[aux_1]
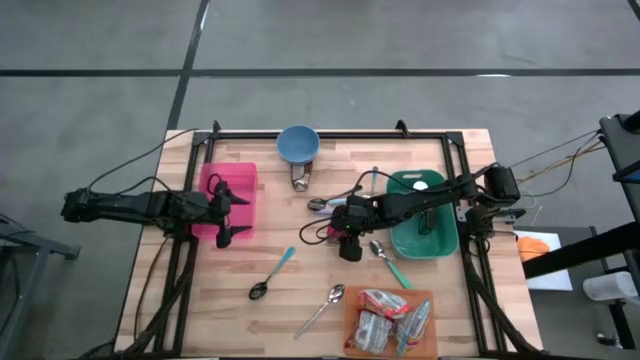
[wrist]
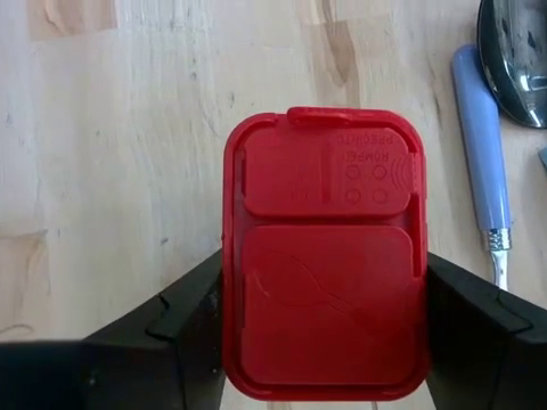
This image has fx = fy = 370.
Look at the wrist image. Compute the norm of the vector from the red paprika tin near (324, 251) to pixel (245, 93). 11.4 centimetres
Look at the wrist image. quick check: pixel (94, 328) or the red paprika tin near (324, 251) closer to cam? the red paprika tin near (324, 251)
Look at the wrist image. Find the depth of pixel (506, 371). 6.2 centimetres
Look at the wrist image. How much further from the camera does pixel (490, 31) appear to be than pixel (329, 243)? 6.8 centimetres
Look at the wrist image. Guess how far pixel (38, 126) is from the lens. 17.7 centimetres
